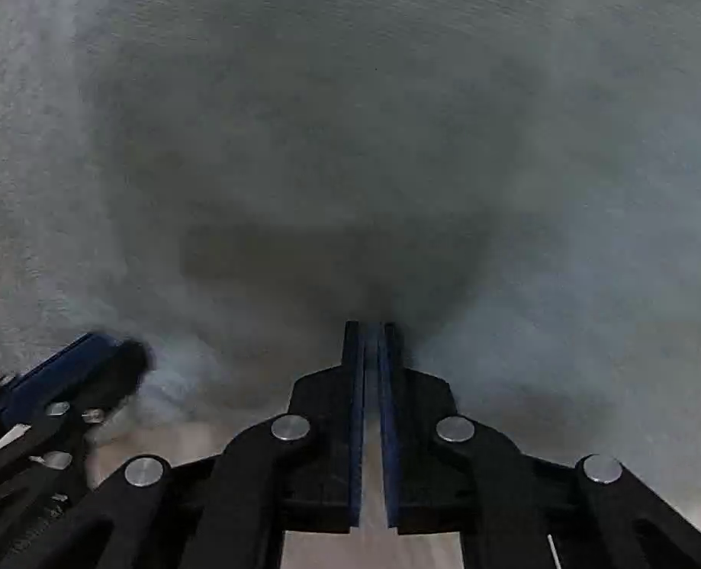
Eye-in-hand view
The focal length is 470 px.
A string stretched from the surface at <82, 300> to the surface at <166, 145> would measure 3.3 in.
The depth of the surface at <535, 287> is 4.6 in.
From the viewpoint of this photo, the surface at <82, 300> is 7.0 in away.
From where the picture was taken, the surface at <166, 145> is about 5.5 in away.
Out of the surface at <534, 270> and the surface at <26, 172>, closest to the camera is the surface at <534, 270>.
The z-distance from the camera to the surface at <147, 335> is 6.8 in.
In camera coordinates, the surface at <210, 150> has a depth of 5.3 in.
